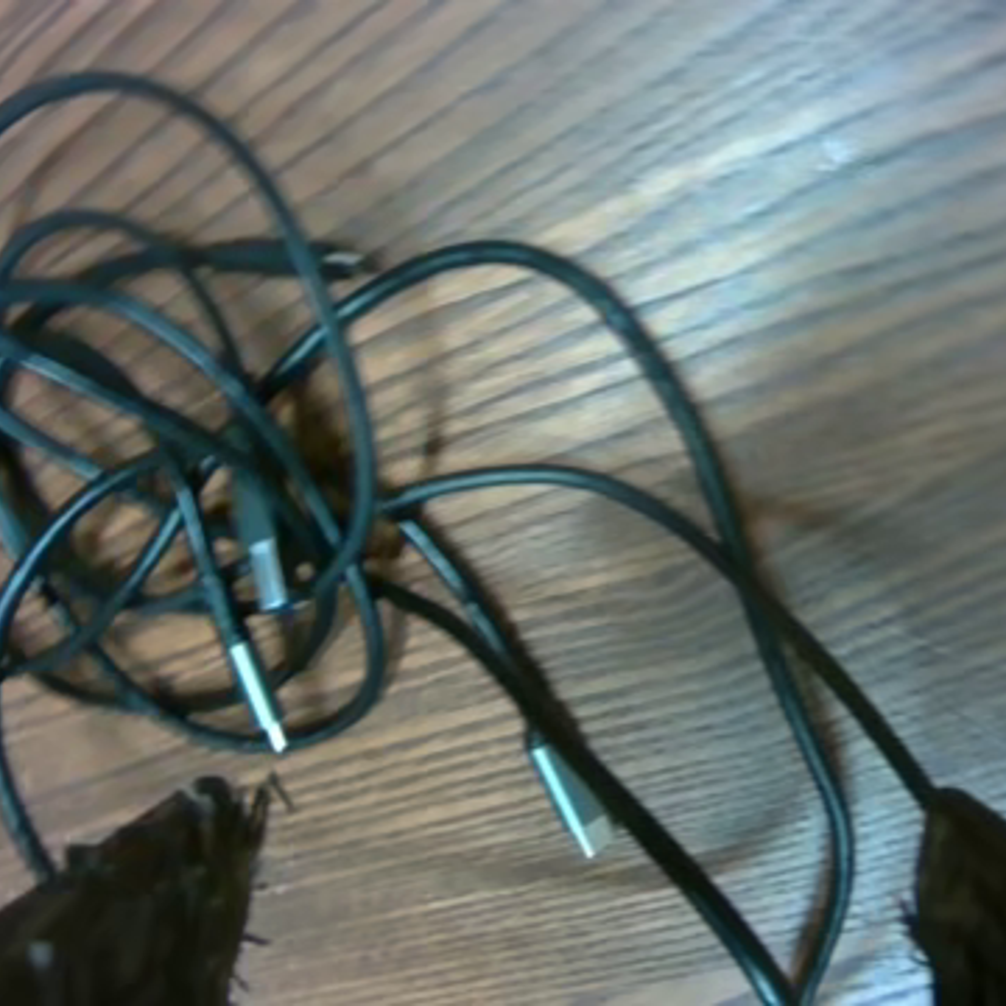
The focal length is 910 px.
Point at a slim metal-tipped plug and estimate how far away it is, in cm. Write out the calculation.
Pixel: (579, 808)
Edges: (528, 733), (603, 845)
Span in pixels = sqrt((603 - 528)**2 + (845 - 733)**2) = 135 px
Actual span ~ 3.1 cm
Depth = focal length * actual span / span in pixels = 910 * 3.1 / 135 = 20.9 cm
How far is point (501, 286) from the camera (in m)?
0.18
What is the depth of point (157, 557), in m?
0.21
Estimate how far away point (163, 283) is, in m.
0.20
